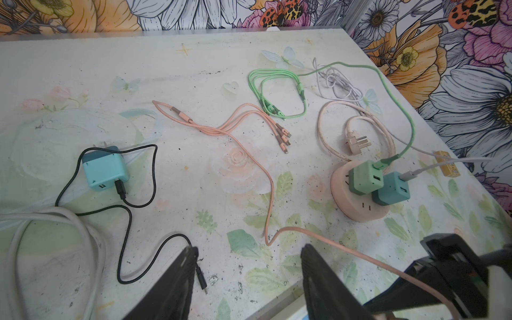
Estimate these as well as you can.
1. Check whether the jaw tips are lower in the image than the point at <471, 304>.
no
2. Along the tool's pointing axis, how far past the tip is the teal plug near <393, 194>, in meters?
around 0.160 m
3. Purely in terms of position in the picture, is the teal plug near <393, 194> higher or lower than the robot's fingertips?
higher
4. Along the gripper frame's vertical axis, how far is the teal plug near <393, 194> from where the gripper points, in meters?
down 0.090 m
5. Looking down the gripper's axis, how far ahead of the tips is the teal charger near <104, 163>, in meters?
around 0.146 m
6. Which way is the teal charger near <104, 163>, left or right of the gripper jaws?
left
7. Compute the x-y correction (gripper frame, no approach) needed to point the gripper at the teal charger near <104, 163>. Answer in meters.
left 0.188 m and down 0.028 m
